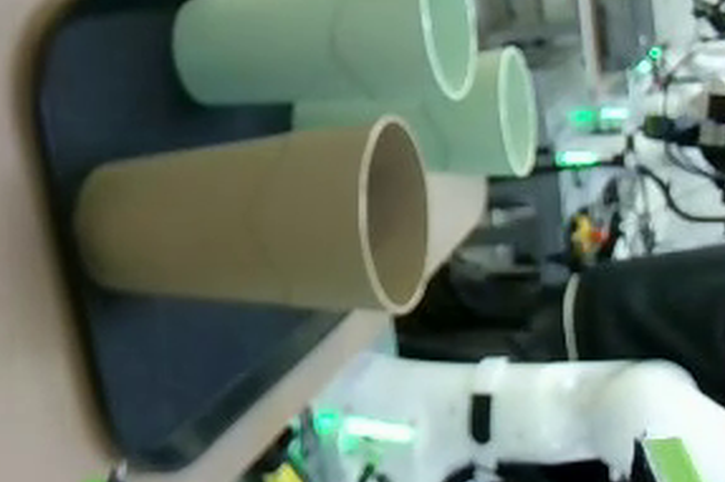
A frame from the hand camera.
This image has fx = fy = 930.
Picture a shutter sliding up over the image from the bottom. Which gets covered first: the tan-brown cup at (304, 218) or the mint cup at (377, 29)?

the tan-brown cup

Rotating the picture 90 degrees counterclockwise, which would sit farther left, the tan-brown cup at (304, 218) or the mint cup at (377, 29)?

the mint cup

